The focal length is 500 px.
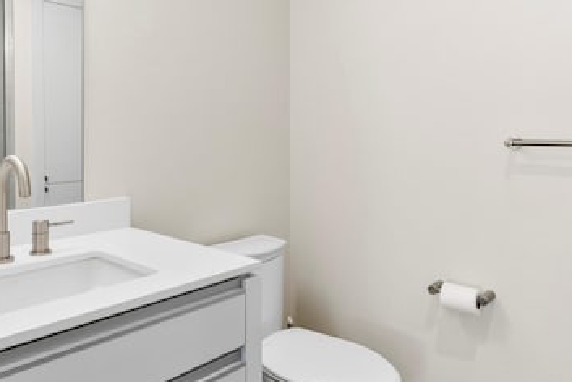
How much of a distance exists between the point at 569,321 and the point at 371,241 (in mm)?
691

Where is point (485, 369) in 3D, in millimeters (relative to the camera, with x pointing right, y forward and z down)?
(666, 1863, 596)

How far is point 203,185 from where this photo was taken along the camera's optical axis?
1909 millimetres

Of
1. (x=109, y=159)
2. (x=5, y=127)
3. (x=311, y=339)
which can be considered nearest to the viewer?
(x=5, y=127)

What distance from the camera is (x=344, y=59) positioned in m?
2.08

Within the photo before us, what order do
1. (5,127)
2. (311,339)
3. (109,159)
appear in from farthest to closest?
(311,339)
(109,159)
(5,127)

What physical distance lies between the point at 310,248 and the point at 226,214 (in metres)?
0.47

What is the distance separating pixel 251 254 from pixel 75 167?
2.29 ft

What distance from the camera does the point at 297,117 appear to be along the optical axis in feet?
7.45

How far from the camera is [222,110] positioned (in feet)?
6.41

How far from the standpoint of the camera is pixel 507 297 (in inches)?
70.5

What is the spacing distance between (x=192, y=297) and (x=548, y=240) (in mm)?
1174

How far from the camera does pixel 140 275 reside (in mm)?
1226

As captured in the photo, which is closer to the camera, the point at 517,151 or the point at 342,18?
the point at 517,151

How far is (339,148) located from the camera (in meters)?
2.14

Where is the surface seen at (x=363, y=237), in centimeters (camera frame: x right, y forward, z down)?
(31, 211, 18)

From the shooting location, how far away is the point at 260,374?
1281 millimetres

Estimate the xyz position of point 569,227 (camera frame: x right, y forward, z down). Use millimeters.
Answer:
(853, 1643, 101)

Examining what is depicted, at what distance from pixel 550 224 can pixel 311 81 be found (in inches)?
41.4

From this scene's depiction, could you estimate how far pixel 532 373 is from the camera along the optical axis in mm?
1766

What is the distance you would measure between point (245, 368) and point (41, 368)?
526 millimetres

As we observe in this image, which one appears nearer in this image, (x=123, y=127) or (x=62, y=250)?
(x=62, y=250)

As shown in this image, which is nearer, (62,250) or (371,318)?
(62,250)
